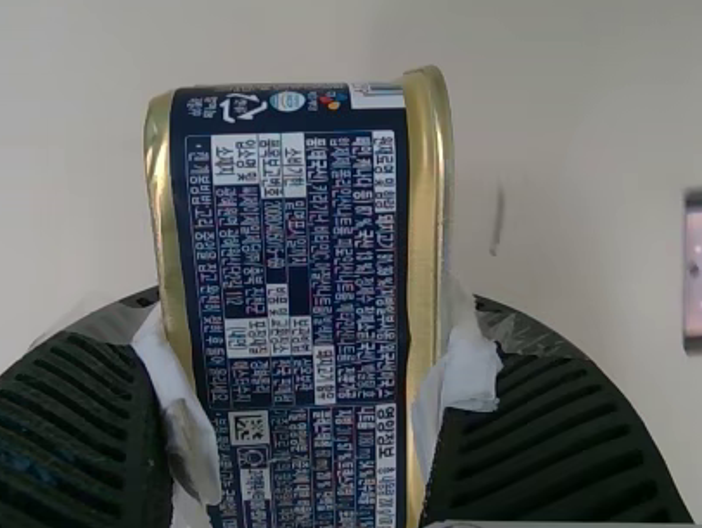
Locate the can and estimate the distance from the camera (inches).
Answer: x=303, y=279, 4.1 in
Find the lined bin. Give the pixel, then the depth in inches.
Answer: The camera can't see the lined bin from here.
